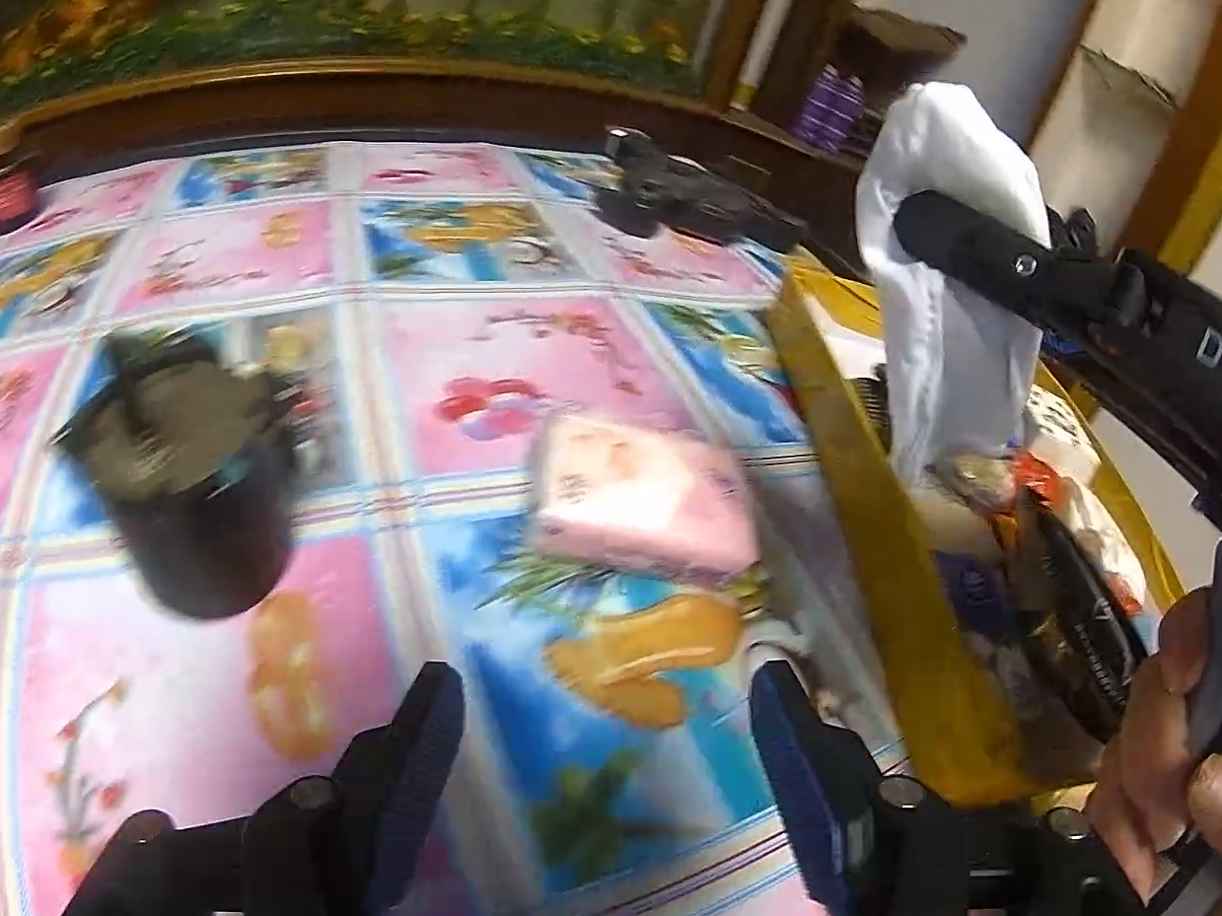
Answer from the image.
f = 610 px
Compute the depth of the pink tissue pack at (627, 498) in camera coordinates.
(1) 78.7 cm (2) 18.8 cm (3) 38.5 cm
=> 2
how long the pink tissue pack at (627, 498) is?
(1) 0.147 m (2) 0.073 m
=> 2
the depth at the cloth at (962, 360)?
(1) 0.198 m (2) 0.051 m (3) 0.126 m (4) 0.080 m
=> 3
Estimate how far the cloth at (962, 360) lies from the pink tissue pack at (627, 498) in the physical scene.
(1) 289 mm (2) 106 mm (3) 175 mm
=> 2
